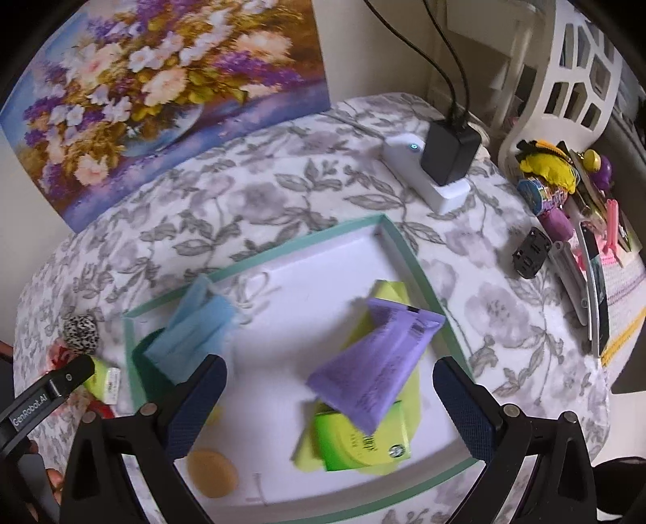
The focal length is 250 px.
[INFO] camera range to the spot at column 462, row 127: 16.7cm
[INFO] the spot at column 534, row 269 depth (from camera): 18.8cm
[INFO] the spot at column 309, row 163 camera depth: 28.7cm
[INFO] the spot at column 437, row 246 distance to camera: 23.0cm
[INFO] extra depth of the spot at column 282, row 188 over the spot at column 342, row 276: 5.2cm
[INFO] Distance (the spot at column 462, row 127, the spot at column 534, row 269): 15.7cm
